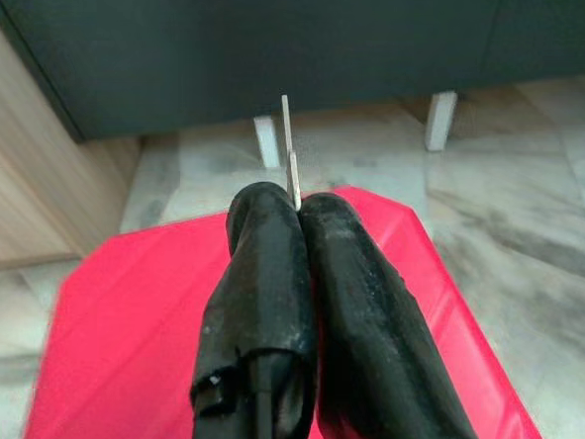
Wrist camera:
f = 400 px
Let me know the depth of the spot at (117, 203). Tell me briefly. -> Looks like 0.914 m.
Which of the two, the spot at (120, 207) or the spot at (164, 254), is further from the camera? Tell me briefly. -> The spot at (120, 207) is deeper.
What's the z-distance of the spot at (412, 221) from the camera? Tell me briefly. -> Roughly 0.287 m.
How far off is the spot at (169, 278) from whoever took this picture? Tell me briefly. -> Roughly 0.270 m from the viewpoint.
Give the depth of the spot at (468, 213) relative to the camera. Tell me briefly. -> Somewhere near 0.842 m.
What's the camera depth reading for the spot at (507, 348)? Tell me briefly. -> Close to 0.657 m.
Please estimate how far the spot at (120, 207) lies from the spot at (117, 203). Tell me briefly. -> Estimated: 0.016 m.
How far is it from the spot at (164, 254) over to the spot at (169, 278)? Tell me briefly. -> About 0.023 m apart.
